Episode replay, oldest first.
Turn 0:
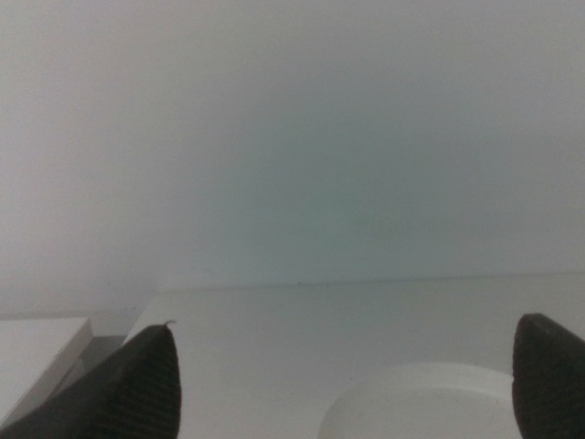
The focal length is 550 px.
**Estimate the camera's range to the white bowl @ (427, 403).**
Its depth is about 44.1 cm.

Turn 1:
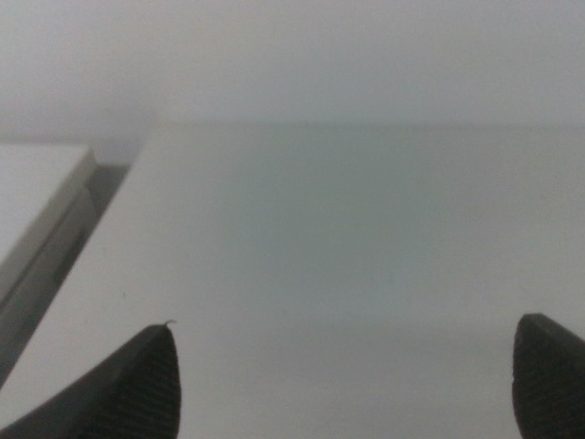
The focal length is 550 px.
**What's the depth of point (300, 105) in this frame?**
Close to 63.8 cm.

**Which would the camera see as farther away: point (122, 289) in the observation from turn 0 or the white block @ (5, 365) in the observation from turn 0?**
Point (122, 289) in the observation from turn 0, by depth.

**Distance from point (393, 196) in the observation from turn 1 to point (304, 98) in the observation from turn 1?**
Straight line: 18.5 cm.

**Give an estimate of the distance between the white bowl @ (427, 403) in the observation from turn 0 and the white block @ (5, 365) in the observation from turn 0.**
40.4 cm or so.

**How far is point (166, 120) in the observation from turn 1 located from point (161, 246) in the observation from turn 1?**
24.8 cm

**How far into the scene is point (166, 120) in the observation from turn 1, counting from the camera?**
About 66.4 cm.

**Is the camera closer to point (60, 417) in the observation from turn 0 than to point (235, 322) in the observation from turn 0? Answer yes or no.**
yes

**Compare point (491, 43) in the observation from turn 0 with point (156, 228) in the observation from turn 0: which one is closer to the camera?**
point (491, 43) in the observation from turn 0

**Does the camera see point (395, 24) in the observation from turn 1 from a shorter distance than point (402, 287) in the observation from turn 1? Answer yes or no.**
no

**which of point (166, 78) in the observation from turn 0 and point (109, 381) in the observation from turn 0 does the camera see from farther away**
Point (166, 78) in the observation from turn 0 is farther.

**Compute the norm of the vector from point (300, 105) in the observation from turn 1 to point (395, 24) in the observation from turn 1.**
Roughly 13.8 cm.

